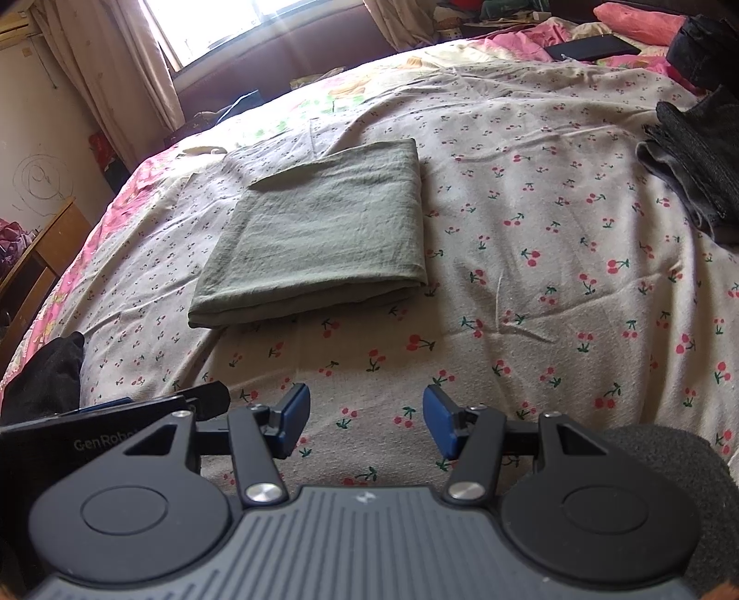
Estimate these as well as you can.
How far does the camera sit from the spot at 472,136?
It's about 34.6cm away.

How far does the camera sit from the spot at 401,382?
It's about 19.6cm away.

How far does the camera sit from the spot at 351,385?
It's about 20.5cm away.

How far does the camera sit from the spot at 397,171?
It's about 30.0cm away.

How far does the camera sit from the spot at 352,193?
It's about 31.2cm away.

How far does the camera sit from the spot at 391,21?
It's about 149.2cm away.

